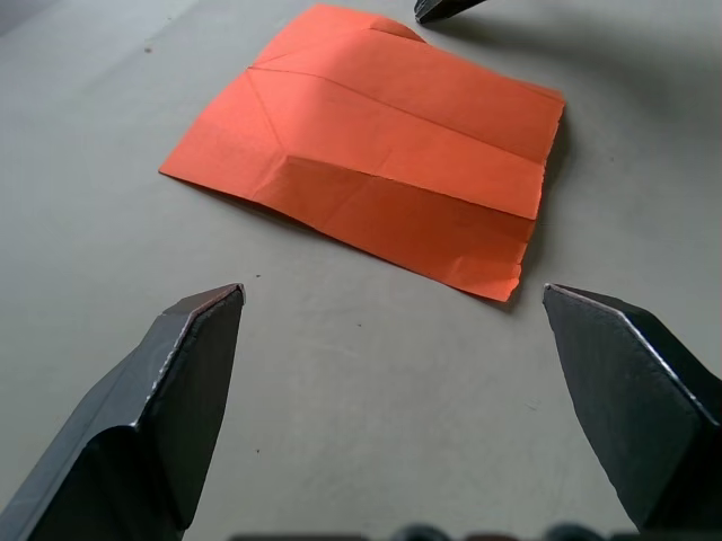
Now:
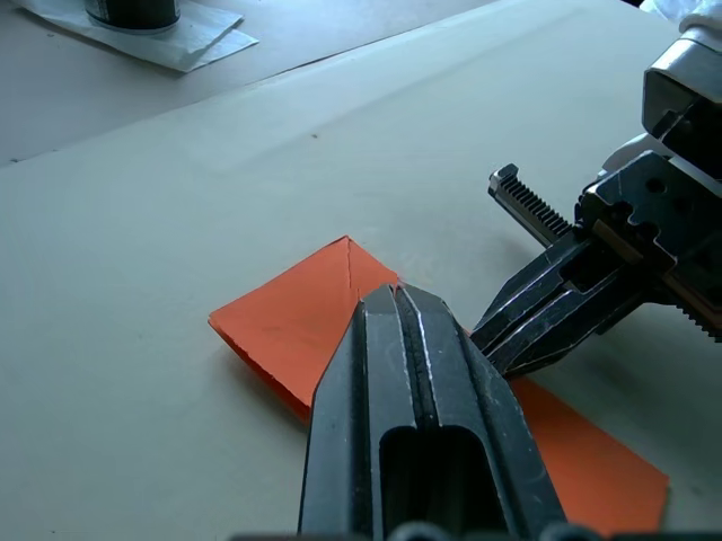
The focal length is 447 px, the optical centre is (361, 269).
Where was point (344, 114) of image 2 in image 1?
[161, 31]
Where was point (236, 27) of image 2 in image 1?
out of view
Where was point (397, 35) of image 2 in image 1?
out of view
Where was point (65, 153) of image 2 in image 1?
out of view
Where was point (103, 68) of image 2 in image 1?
out of view
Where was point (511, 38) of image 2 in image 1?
out of view
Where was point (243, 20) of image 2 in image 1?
out of view
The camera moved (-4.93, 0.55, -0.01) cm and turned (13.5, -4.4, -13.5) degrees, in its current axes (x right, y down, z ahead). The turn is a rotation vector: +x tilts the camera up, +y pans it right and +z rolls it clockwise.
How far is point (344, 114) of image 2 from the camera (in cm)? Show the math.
In image 1: (161, 31)
Lens distortion: small
Corrected for the turn = (161, 31) rotated by (-13.5, 4.4, 13.5) degrees = (259, 126)
Shift in x = 259 − 344 = -85 px
Pixels from centre = 259 − 361 = -102 px
Depth = (focal length × move right − pixels from centre × move ahead) ÷ shift = (447 × (-4.93) − (-102) × (-0.01)) ÷ (-85) = (-2203.71 − 1.02) ÷ (-85) = -2204.73 ÷ (-85) = 25.9 cm
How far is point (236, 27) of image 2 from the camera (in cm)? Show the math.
In image 1: out of view, so can't triangulate
Depth by eye ≈ 29.7 cm
